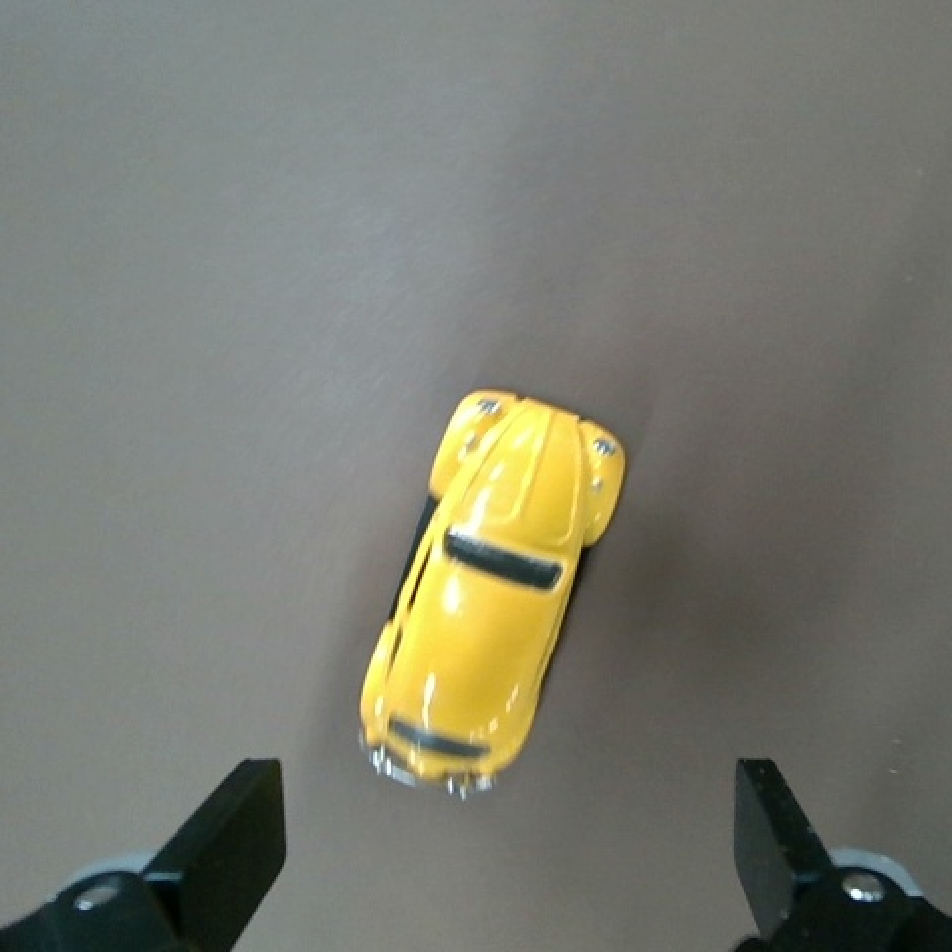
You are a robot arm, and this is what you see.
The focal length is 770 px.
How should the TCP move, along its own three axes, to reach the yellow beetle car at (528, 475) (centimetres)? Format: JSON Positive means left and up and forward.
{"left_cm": -0.3, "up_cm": 6.2, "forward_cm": 3.3}

